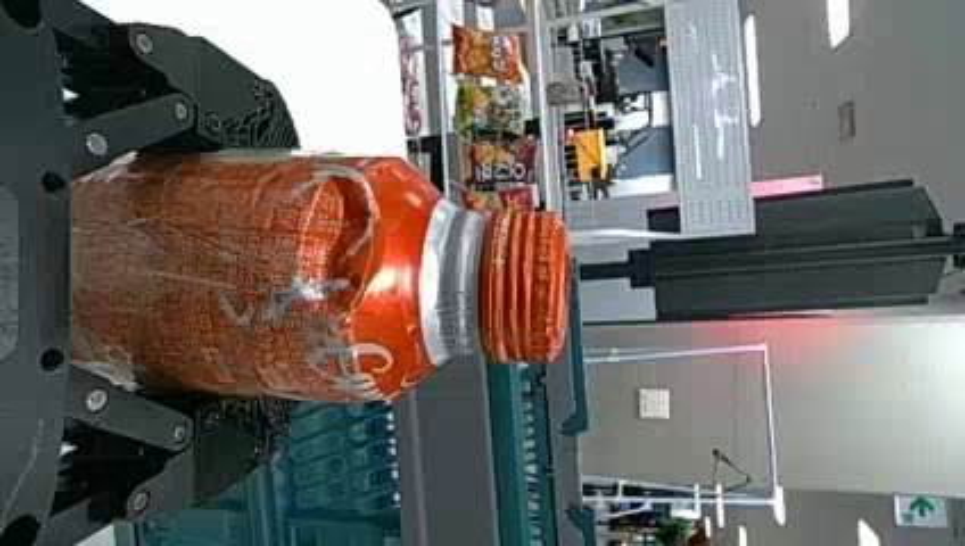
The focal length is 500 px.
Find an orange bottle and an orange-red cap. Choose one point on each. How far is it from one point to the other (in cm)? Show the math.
Orange bottle: pixel (356, 301), depth: about 11.7 cm
Orange-red cap: pixel (524, 290), depth: about 12.4 cm
Gap in the image plane: about 4.0 cm
Depth gap = 12.4 - 11.7 = 0.7 cm
Distance = sqrt(gap in the image plane^2 + depth gap^2) = sqrt(4.0^2 + 0.7^2) = 4.1 cm
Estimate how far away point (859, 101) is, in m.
3.387
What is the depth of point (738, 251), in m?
1.348
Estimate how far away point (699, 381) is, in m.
2.098
